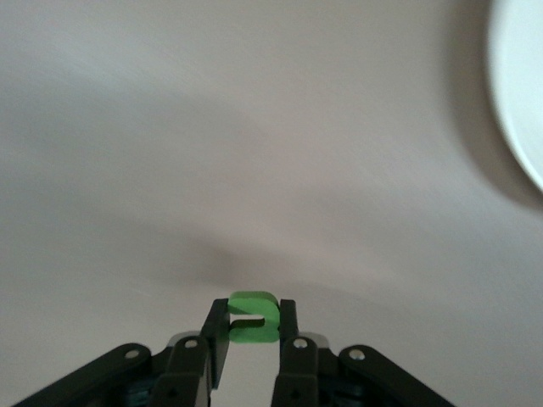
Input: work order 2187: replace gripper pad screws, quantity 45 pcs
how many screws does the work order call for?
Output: 45 pcs
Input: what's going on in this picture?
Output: a black gripper is holding a small green piece over a plain pale surface, with part of a round white object at the edge.
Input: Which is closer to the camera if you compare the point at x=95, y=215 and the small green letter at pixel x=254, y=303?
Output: the small green letter at pixel x=254, y=303
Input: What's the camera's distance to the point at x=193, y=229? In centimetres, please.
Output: roughly 19.8 centimeters
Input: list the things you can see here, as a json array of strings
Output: ["black gripper", "green piece with a slot in it", "round white object", "pale surface"]
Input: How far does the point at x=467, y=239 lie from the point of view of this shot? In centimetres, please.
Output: roughly 19.6 centimeters
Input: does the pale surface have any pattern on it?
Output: no clear pattern, it's plain with just soft shadows and lighter patches.
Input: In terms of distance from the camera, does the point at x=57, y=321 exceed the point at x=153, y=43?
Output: yep
